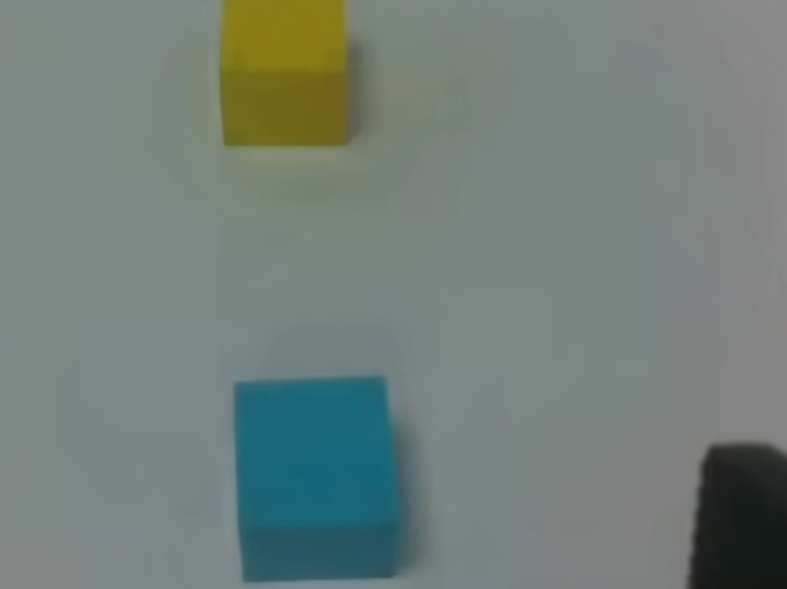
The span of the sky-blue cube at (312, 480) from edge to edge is 40mm.
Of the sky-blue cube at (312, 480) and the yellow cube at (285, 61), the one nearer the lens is the sky-blue cube.
